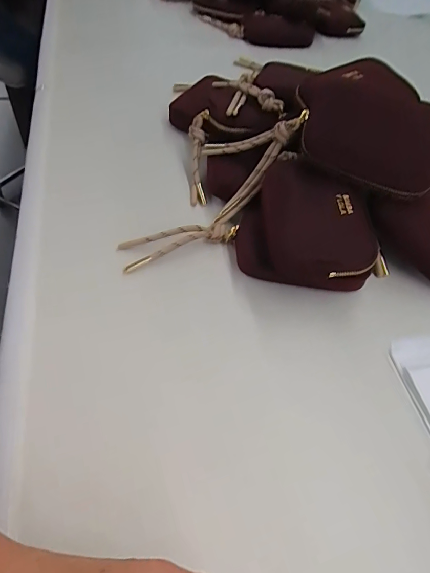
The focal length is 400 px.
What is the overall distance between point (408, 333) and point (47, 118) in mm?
445

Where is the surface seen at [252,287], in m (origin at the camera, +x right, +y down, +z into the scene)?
(0.032, 0.001, 0.341)

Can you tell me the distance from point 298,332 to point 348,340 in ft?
0.133

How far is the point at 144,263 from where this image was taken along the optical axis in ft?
1.105

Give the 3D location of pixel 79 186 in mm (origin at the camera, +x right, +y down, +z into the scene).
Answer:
(-152, -111, 443)

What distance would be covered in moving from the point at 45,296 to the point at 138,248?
94mm

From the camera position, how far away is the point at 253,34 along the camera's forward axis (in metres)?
0.670

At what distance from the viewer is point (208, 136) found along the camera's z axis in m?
0.421

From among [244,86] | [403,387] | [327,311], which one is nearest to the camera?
[403,387]

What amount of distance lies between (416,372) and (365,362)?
36 millimetres

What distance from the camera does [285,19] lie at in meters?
0.676

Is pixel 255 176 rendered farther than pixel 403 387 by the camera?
Yes

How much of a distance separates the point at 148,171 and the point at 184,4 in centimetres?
47.0

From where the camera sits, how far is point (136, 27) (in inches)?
28.61

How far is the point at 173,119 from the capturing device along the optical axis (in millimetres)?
453

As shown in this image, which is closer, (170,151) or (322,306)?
(322,306)

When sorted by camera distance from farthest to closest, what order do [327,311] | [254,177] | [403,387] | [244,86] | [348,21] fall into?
[348,21] > [244,86] > [254,177] > [327,311] > [403,387]

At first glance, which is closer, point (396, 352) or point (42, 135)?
point (396, 352)

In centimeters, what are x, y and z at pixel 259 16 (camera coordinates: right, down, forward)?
(7.2, -44.1, 64.7)

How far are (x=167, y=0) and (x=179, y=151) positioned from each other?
0.459 metres

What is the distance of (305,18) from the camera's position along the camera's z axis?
69.5cm

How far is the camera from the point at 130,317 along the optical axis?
34.7 centimetres

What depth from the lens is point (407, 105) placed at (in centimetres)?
40.6
